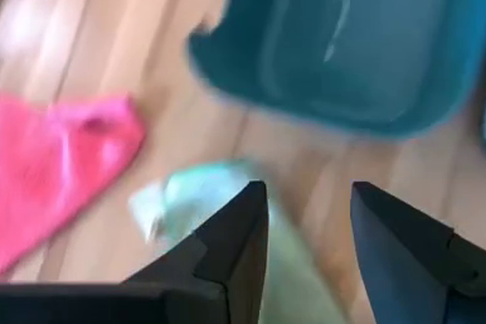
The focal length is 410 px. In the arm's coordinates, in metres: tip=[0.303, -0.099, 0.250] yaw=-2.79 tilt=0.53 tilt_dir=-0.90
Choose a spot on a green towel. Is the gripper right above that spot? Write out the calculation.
Green towel: at (197, 197)
Where the gripper would land: (340, 193)
Offset right in the image ~ -0.134 m
Offset up in the image ~ -0.003 m
Image right, in the arm's axes = (cos(yaw), sin(yaw)) = (cos(-2.79), sin(-2.79)) = (-0.939, -0.344)
Image up, in the arm's axes = (-sin(yaw), cos(yaw)) = (0.344, -0.939)
Move = offset right * image right + offset up * image up = -0.134 * (-0.939, -0.344) + (-0.003) * (0.344, -0.939) = (0.125, 0.049) m
Target = tip + move = (0.303, -0.099) + (0.125, 0.049) = (0.428, -0.050) m
Length of the move = sqrt(0.125**2 + 0.049**2) = 0.134 m
Lined up (within 0.02 m)? 0.134 >= 0.02, so no
